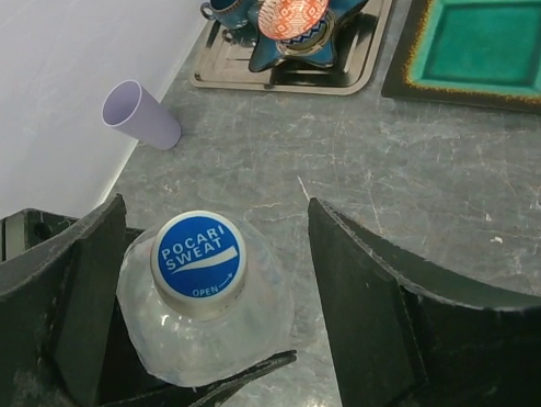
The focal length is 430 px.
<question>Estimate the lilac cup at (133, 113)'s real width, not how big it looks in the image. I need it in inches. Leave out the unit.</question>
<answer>2.9</answer>
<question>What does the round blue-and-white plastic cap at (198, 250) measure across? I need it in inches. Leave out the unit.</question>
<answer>1.1</answer>
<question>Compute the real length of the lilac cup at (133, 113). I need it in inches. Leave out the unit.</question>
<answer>5.5</answer>
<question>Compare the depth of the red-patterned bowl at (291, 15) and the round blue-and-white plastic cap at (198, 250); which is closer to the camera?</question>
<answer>round blue-and-white plastic cap</answer>
